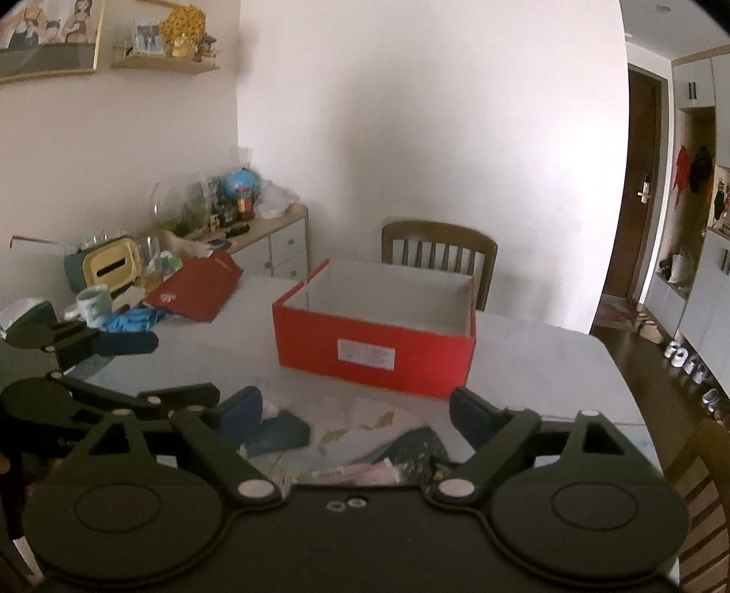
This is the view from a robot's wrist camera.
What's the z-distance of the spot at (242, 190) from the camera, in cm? 127.7 centimeters
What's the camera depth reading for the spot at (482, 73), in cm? 94.2 centimeters
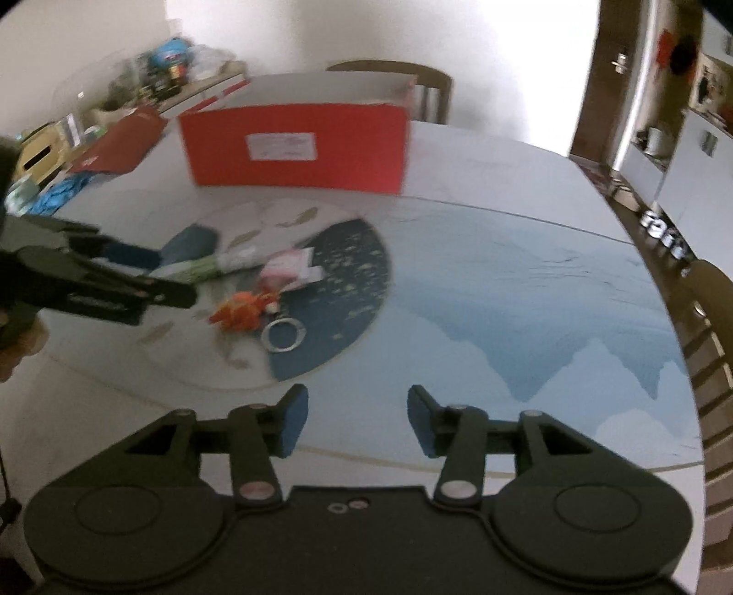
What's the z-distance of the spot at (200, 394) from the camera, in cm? 21.4 centimeters
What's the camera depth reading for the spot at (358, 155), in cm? 34.2 centimeters
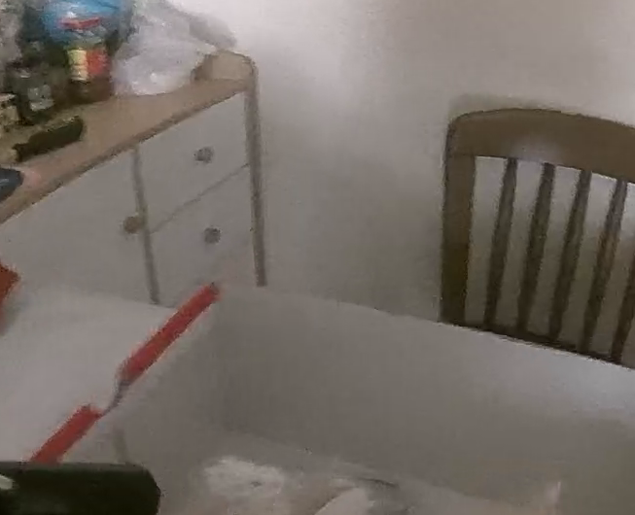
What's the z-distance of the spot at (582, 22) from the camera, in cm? 93.1 centimeters
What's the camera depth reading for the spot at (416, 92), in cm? 108.8 centimeters
